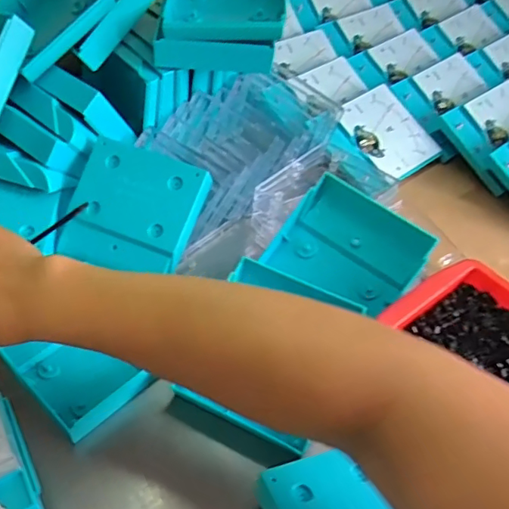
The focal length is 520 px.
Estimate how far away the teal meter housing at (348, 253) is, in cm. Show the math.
Edge pixels: (292, 211), (413, 285)
Physical span ≈ 11.1 cm
Span in the image = √((413 - 292)² + (285 - 211)²) = 142 px
Distance from the camera = focal length × physical span / span in the image = 520 × 11.1 / 142 = 40.6 cm
